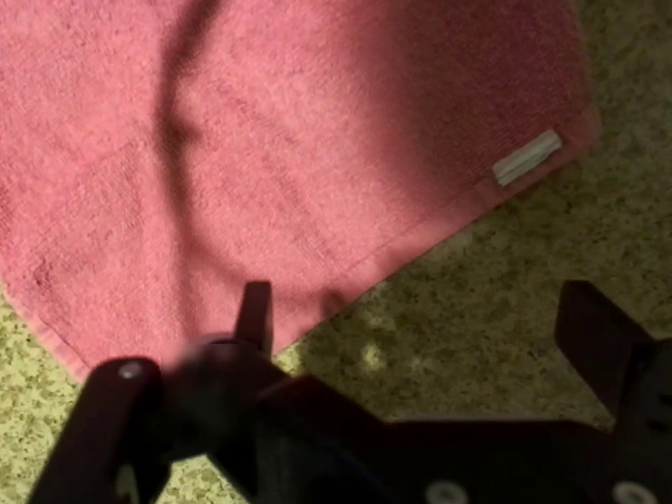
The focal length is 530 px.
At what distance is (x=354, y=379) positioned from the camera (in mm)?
253

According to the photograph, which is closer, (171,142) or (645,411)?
(645,411)

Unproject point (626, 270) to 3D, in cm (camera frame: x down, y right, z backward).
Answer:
(0.8, 13.0, -24.1)

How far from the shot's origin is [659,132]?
0.759 ft

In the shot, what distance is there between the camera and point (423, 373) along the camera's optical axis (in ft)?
0.82

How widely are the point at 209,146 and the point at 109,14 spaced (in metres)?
0.07

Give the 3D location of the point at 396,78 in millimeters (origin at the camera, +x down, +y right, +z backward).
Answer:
(-74, 26, -227)

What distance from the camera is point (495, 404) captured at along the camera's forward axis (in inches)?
9.94

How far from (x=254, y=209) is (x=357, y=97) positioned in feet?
0.22

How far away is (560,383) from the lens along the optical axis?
250 millimetres

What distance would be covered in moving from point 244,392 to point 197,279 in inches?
6.09

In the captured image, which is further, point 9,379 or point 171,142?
point 9,379

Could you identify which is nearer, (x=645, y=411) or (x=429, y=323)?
(x=645, y=411)

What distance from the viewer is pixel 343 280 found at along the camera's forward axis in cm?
24.3

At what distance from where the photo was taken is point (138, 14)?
0.23 metres

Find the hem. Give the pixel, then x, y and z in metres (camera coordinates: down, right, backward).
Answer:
(418, 241), at (-0.005, 0.037, -0.239)

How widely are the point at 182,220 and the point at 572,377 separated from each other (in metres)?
0.20

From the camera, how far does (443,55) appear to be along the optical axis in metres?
0.23
